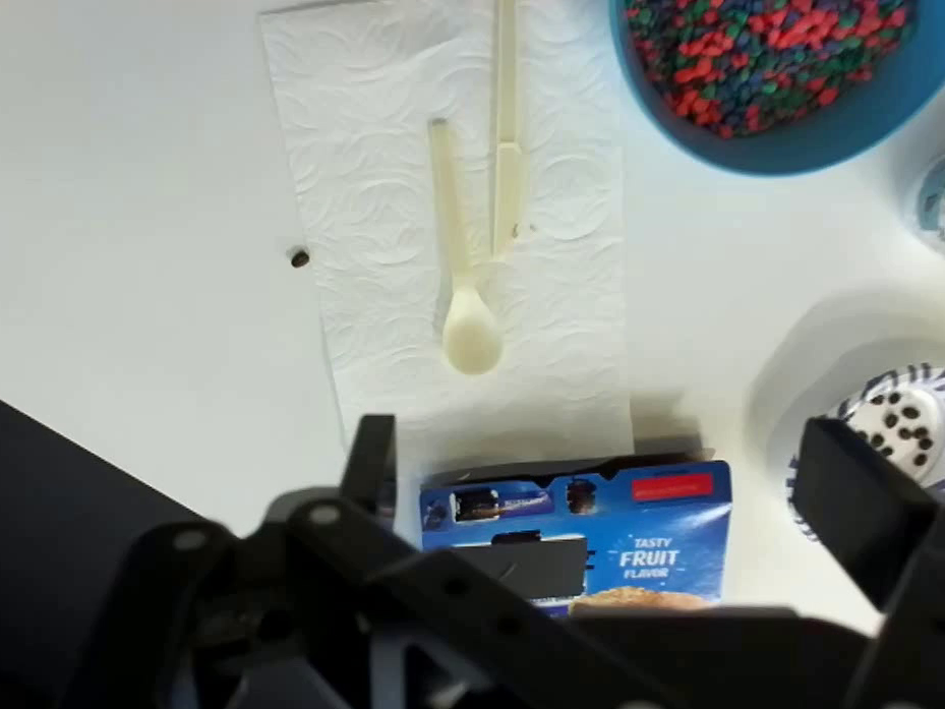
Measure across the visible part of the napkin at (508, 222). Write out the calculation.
Actual size ≈ 17.8 cm
Opposite edges: (311, 255), (620, 204)
Apparent size = sqrt((620 - 311)^2 + (255 - 204)^2) = 313 px
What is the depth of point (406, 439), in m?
0.48
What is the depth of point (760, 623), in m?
0.10
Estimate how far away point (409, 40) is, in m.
0.38
